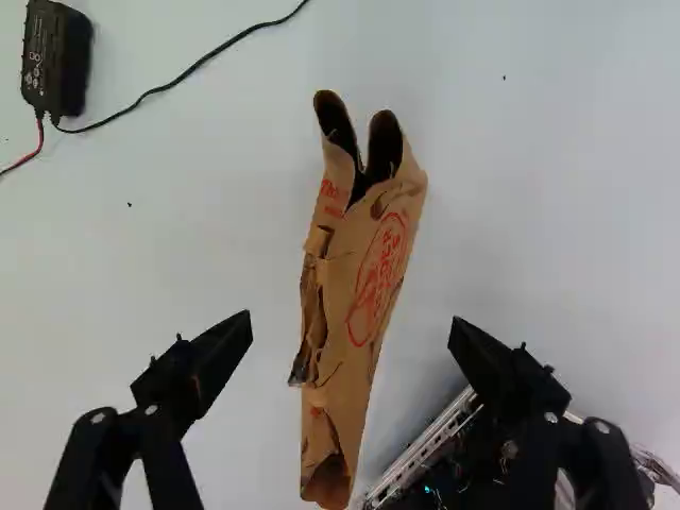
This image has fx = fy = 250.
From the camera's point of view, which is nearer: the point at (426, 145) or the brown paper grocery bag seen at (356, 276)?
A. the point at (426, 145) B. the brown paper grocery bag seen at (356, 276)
B. the brown paper grocery bag seen at (356, 276)
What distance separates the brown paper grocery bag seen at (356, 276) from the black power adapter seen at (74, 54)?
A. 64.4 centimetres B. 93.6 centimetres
A. 64.4 centimetres
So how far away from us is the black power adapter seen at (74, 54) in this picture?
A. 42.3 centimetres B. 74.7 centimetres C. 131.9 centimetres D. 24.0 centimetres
A. 42.3 centimetres
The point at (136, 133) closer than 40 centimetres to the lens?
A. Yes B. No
B. No
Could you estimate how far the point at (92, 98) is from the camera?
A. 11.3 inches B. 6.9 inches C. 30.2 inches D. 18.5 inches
D. 18.5 inches
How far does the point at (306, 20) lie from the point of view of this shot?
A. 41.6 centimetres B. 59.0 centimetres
A. 41.6 centimetres
